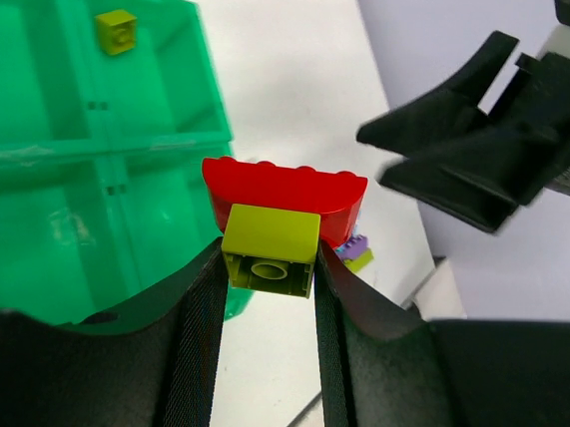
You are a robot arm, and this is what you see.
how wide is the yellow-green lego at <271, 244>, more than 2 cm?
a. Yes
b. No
a. Yes
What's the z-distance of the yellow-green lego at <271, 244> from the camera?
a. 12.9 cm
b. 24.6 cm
a. 12.9 cm
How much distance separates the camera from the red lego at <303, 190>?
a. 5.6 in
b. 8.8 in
a. 5.6 in
